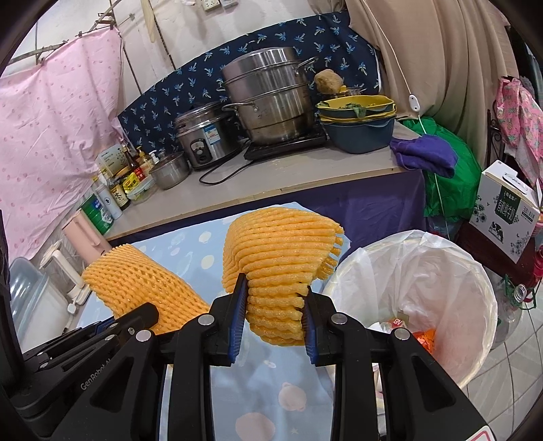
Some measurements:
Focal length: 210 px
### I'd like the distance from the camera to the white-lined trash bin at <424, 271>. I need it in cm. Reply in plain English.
The distance between the lens and the white-lined trash bin at <424, 271> is 27.5 cm.

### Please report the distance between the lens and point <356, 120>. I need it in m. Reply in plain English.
Along the camera's viewing axis, point <356, 120> is 0.441 m out.

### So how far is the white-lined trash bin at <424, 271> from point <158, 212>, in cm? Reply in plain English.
The segment joining the white-lined trash bin at <424, 271> and point <158, 212> has a length of 76.4 cm.

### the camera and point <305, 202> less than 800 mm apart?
yes

